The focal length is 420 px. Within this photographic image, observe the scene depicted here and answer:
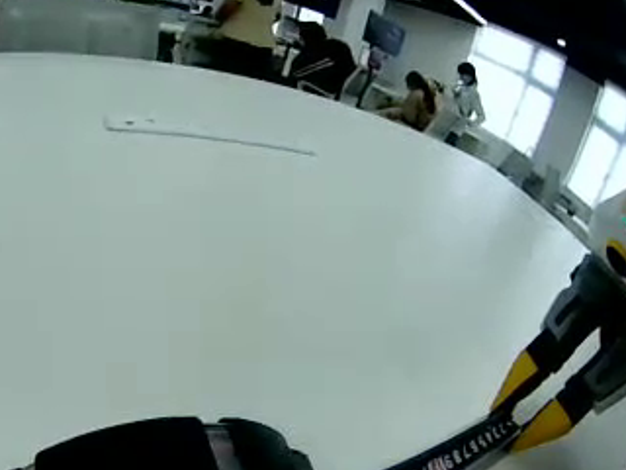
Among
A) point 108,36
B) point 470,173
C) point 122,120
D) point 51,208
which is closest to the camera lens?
point 51,208

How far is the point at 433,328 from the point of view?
0.32 metres

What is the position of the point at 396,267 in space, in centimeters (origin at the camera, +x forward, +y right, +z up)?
(38.9, 8.0, -2.8)

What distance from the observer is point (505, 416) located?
0.827 ft

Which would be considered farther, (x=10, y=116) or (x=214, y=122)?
(x=214, y=122)

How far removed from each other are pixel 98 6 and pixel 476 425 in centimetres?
123.0

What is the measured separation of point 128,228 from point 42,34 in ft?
3.20

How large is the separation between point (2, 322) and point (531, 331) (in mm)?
485

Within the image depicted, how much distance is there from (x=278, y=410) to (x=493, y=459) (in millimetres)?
152

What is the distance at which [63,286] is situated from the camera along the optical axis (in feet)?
0.65

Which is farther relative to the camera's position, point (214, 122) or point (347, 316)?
point (214, 122)

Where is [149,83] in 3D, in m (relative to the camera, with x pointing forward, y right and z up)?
(0.705, -0.285, 0.296)

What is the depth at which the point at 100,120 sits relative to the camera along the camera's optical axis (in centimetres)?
44.5

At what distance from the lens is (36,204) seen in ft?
0.83

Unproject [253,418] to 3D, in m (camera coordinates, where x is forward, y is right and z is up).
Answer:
(0.180, -0.025, -0.085)

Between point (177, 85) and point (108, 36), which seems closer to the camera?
point (177, 85)

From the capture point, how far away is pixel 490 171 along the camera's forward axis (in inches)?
61.56

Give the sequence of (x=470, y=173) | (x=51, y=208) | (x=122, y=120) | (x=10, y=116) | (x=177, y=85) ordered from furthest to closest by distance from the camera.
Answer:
(x=470, y=173)
(x=177, y=85)
(x=122, y=120)
(x=10, y=116)
(x=51, y=208)

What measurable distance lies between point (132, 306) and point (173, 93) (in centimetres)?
56.8

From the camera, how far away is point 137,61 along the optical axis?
897mm

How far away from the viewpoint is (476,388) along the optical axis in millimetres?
281

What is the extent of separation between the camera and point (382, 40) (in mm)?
5638

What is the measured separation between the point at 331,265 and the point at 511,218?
2.489 feet
